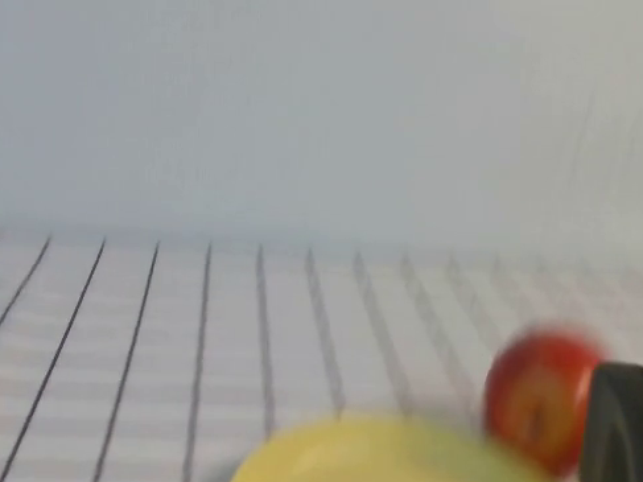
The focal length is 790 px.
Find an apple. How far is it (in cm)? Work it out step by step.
Location: (540, 375)
Opposite edges: (523, 456), (555, 328)
Span in pixels = √((555 - 523)² + (456 - 328)²) = 132 px
Actual span ≈ 7.8 cm
Depth = focal length × actual span / span in pixels = 790 × 7.8 / 132 = 46.7 cm
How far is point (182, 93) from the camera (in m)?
0.71
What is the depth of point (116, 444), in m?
0.47
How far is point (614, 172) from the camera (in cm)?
80.5
